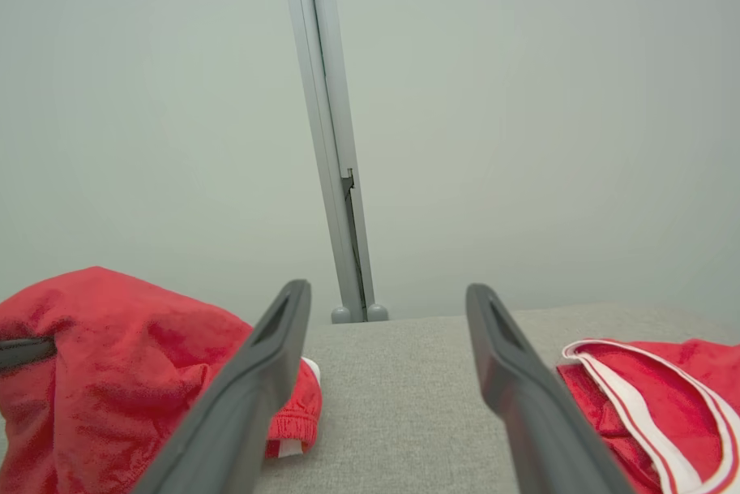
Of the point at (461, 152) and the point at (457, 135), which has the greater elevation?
the point at (457, 135)
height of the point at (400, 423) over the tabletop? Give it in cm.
0.0 cm
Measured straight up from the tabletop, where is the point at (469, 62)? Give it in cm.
26.9 cm
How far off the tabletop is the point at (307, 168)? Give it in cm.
14.2 cm
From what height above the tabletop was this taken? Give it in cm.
21.2 cm
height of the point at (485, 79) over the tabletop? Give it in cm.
24.5 cm
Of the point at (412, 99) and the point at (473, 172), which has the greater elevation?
the point at (412, 99)
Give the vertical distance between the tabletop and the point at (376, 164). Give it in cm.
13.7 cm
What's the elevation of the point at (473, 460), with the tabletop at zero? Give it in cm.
0.0 cm
